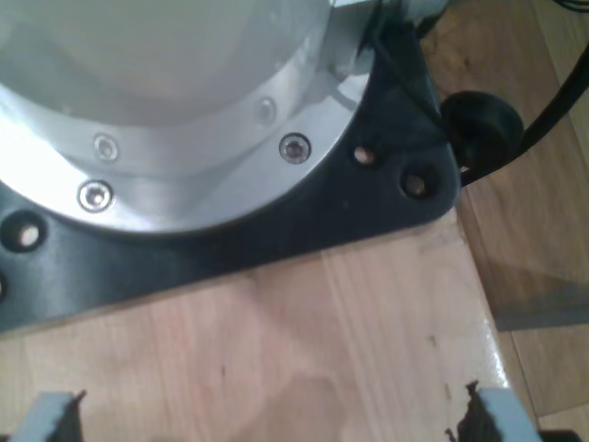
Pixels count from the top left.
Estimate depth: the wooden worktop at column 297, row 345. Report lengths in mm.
183 mm.
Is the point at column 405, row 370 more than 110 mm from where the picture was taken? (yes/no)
Yes.
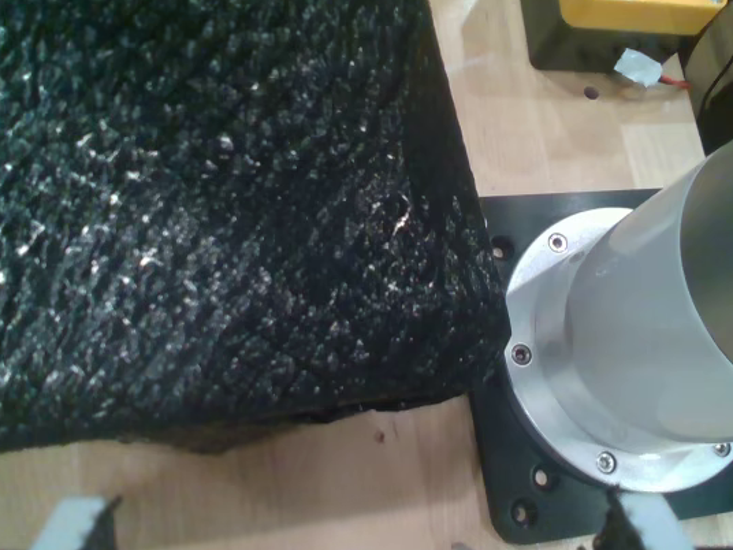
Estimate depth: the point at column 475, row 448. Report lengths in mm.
335 mm.
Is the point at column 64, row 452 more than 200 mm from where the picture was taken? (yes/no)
Yes.
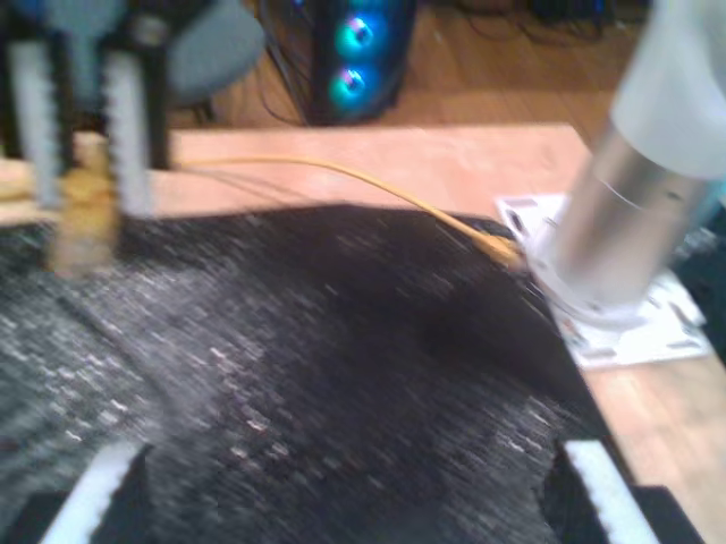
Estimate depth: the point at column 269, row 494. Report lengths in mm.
359 mm.
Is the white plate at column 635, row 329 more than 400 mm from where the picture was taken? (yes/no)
Yes.
